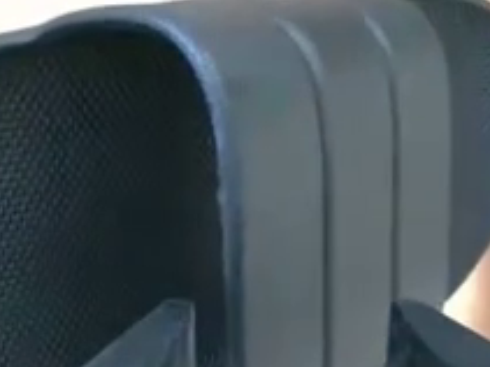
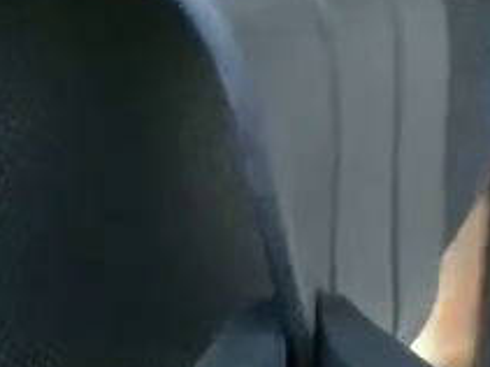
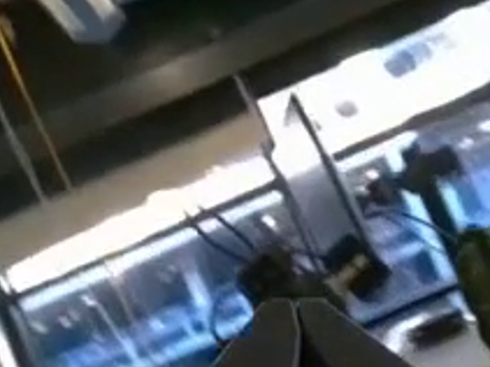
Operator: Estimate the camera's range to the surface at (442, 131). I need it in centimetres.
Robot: about 412.0 cm
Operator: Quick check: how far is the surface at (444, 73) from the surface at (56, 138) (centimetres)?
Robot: about 211.4 cm
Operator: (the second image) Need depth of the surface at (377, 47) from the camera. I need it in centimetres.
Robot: about 13.4 cm
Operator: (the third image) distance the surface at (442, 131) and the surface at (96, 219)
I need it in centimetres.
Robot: about 195.3 cm
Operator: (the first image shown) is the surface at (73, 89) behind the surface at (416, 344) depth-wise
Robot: yes
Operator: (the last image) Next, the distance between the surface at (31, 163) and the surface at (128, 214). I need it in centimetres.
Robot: about 59.3 cm
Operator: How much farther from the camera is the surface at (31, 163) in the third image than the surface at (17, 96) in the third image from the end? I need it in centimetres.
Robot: 391.7 cm
